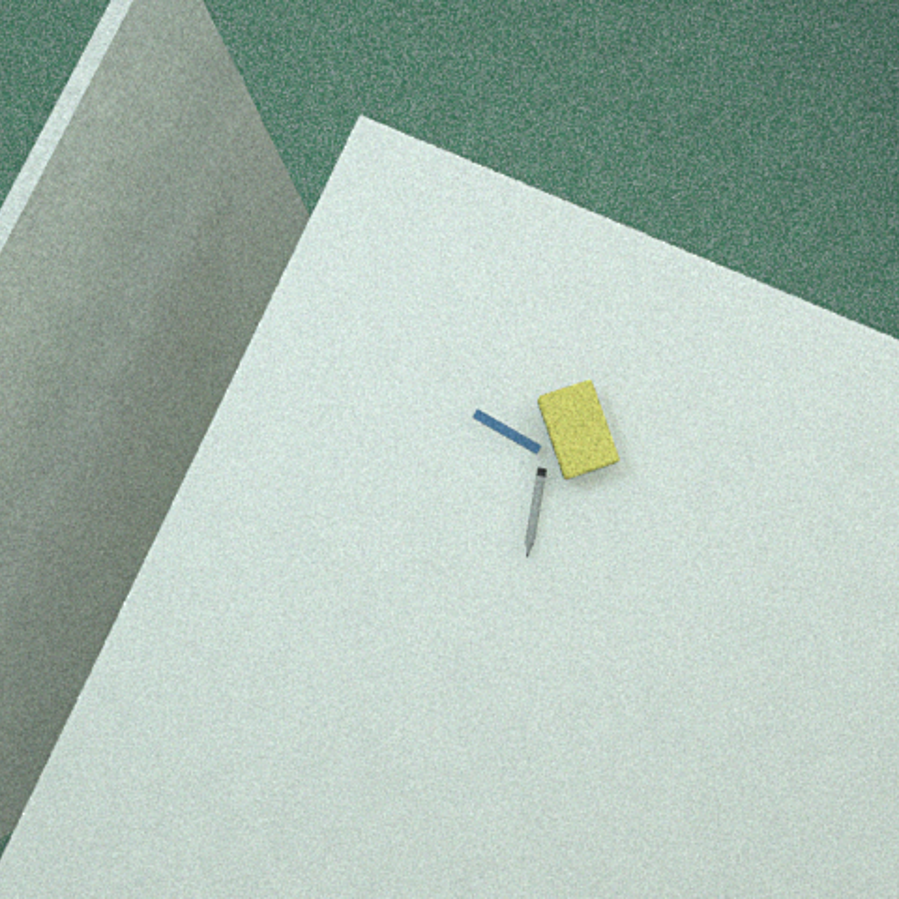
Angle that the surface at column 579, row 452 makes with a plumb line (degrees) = 90 degrees
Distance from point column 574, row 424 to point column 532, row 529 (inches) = 5.1 inches
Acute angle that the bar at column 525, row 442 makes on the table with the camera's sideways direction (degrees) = 30 degrees
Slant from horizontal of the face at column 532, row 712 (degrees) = 0 degrees
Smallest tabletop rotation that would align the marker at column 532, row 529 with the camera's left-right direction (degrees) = 80 degrees
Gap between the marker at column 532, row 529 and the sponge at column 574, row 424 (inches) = 0.6 inches
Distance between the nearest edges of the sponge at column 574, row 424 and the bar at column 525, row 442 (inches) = 0.5 inches
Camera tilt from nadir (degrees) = 7 degrees
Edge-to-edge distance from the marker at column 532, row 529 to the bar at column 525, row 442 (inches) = 0.6 inches
